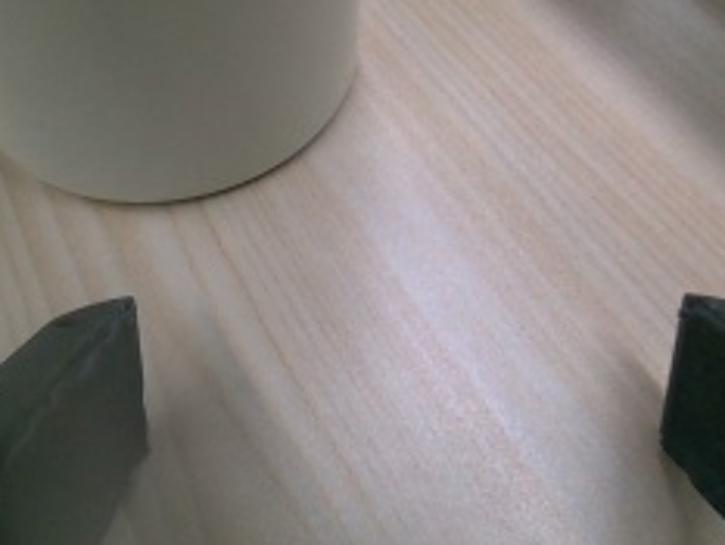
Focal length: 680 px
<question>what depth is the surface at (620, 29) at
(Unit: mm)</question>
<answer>approx. 150 mm</answer>
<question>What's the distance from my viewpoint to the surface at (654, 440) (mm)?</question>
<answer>approx. 104 mm</answer>
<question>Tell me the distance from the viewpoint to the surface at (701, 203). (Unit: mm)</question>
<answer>approx. 126 mm</answer>
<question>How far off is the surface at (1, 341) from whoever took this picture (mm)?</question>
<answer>approx. 110 mm</answer>
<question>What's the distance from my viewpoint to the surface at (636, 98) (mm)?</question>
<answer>approx. 140 mm</answer>
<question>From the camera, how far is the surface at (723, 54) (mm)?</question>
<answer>approx. 146 mm</answer>
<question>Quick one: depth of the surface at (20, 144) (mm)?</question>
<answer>approx. 116 mm</answer>
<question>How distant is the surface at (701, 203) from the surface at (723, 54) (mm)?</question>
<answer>approx. 41 mm</answer>
